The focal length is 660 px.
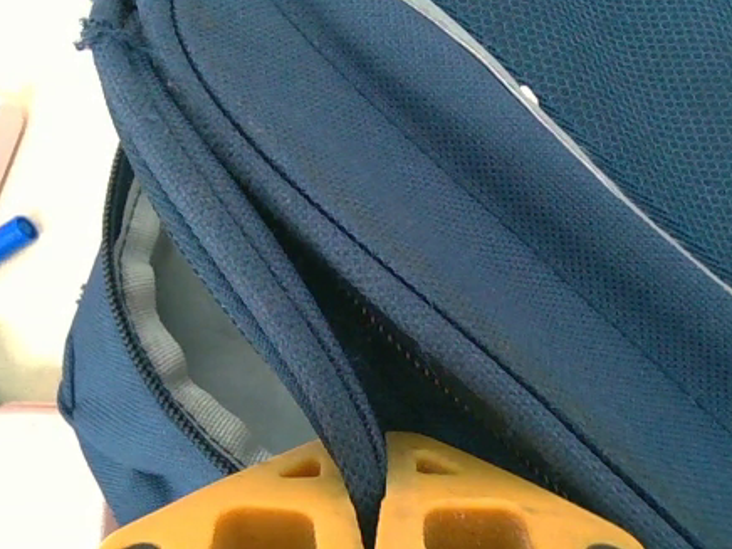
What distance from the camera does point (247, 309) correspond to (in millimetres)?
83

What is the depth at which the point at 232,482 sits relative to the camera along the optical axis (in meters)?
0.078

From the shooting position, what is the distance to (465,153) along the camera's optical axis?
0.112m

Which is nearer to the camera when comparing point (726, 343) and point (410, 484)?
point (410, 484)

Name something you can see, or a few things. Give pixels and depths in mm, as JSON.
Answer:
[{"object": "bag", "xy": [591, 83], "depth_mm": 128}]

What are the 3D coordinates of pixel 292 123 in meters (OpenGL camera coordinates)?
(-0.011, 0.022, -0.097)

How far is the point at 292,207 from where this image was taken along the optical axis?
0.090 meters

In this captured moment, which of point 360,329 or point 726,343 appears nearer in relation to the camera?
point 360,329

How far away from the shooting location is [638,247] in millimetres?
116

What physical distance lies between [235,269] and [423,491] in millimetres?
34

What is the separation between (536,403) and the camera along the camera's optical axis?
3.59 inches

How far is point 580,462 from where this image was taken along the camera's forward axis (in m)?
0.090

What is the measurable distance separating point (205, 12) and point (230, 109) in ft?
0.062

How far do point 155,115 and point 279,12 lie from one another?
0.033m

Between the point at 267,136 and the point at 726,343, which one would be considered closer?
the point at 267,136

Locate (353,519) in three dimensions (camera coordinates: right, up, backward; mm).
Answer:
(-1, -25, -70)

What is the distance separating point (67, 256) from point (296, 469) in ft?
0.812

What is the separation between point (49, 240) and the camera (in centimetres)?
29.8
